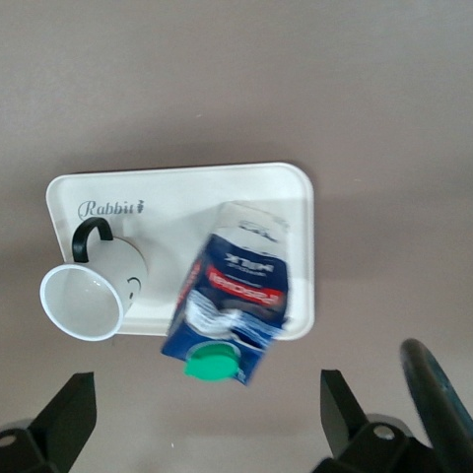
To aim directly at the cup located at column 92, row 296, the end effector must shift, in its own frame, down.
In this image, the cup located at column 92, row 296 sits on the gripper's left.
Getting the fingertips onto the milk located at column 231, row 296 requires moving 1 centimeter right, 1 centimeter up and 9 centimeters forward.
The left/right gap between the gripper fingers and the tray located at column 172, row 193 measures 5 centimeters left.
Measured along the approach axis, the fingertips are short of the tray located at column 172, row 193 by 27 centimeters.
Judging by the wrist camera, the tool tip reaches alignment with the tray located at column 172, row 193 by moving up.
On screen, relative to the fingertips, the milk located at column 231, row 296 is higher.
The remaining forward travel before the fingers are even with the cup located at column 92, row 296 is 28 centimeters.
